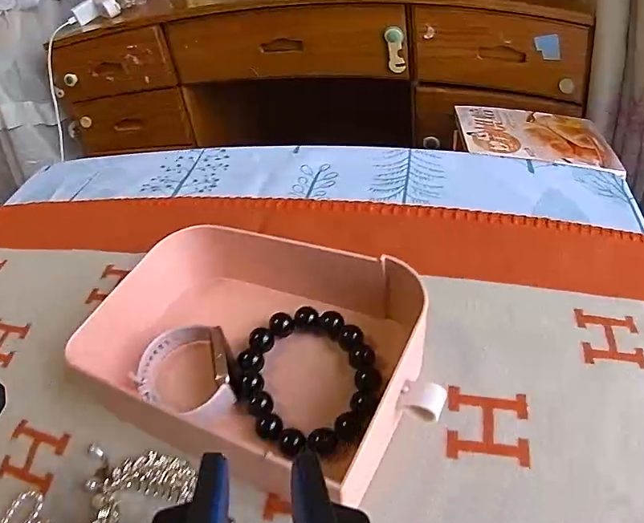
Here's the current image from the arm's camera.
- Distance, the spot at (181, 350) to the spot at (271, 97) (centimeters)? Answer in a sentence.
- The distance of the spot at (181, 350) from the spot at (271, 97) is about 97.2 cm.
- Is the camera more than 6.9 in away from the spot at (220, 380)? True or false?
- true
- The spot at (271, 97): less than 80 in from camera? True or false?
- true
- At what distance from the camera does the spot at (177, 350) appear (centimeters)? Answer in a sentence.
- Measured from the camera, the spot at (177, 350) is 28.7 cm away.
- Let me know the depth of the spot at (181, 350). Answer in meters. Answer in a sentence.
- The spot at (181, 350) sits 0.287 m from the camera.
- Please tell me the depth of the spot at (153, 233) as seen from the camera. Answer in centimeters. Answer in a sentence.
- Relative to the camera, the spot at (153, 233) sits at a depth of 39.4 cm.
